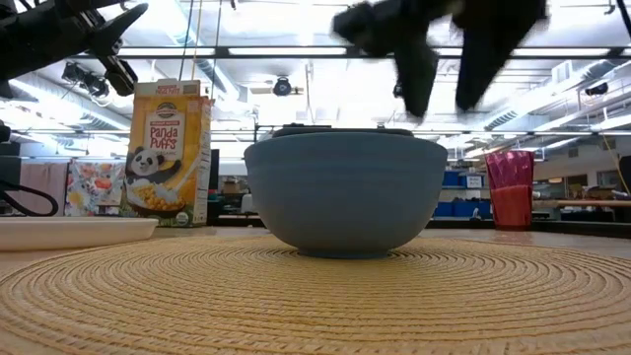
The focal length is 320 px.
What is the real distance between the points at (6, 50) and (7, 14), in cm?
6.9
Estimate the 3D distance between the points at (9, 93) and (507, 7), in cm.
52.8
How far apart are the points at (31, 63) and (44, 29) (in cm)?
5.1
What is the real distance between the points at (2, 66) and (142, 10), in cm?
17.0
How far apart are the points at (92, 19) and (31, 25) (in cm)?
9.2
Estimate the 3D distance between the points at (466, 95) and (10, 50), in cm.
47.8
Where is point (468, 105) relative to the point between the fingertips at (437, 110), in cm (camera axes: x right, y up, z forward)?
1.3, 0.0, -1.5
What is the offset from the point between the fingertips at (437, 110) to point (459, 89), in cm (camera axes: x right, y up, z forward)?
0.7, 0.9, -1.6
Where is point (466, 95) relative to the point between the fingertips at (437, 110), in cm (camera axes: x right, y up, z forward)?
1.0, 0.5, -1.9
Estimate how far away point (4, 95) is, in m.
0.387
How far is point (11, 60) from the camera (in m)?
0.370
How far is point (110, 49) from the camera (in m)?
0.391
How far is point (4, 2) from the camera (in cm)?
38.2
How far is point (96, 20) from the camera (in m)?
0.444
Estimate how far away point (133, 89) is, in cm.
42.9
